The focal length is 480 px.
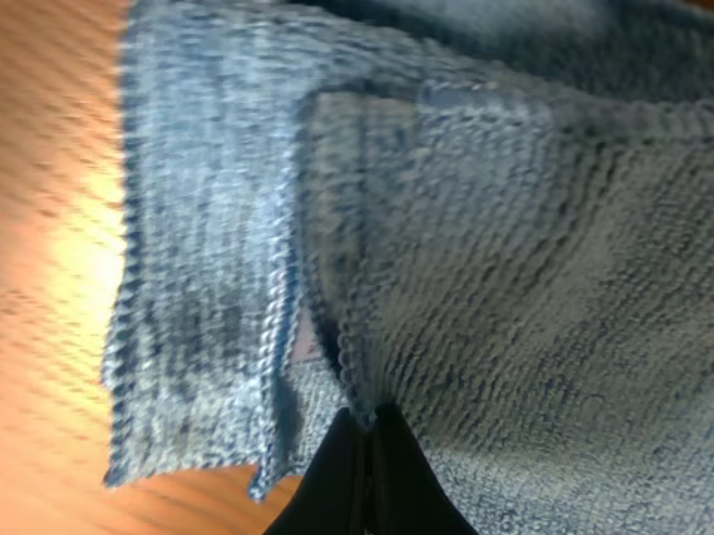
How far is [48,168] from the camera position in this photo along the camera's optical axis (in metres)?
0.10

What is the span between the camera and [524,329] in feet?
0.36

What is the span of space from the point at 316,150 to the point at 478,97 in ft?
0.10

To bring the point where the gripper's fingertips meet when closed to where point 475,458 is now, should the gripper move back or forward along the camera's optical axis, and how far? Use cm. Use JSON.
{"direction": "forward", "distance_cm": 2.6}

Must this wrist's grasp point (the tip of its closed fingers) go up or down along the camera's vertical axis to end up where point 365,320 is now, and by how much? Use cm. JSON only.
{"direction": "up", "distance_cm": 2.4}

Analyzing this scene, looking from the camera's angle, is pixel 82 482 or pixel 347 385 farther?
pixel 82 482

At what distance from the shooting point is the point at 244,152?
8.7 centimetres

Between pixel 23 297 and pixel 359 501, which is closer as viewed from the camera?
pixel 359 501

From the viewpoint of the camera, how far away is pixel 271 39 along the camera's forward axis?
0.258ft

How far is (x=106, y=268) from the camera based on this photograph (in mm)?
108

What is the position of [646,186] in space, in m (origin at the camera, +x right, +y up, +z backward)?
(0.057, 0.016, -0.094)

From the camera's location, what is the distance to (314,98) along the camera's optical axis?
0.08m

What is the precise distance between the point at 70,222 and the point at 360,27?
73mm

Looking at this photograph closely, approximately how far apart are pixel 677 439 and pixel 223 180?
0.13 metres

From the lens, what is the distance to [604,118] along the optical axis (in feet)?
0.29

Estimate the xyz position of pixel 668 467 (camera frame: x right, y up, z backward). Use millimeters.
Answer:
(84, -54, -128)

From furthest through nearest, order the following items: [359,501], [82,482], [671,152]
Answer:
1. [82,482]
2. [671,152]
3. [359,501]

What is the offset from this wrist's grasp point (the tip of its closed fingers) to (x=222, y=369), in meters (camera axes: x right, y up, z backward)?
(-0.029, 0.013, -0.007)

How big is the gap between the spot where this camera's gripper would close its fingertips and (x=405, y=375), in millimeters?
19

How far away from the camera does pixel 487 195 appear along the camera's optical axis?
94 mm

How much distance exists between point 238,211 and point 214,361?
3.3 cm

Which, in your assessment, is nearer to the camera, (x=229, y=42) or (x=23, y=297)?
(x=229, y=42)

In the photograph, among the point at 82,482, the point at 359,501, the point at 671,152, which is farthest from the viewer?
the point at 82,482

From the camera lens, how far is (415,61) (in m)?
0.08

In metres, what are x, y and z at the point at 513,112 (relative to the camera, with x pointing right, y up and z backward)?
(0.028, 0.028, -0.087)

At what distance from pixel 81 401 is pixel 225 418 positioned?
1.76 inches

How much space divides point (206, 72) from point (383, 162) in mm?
34
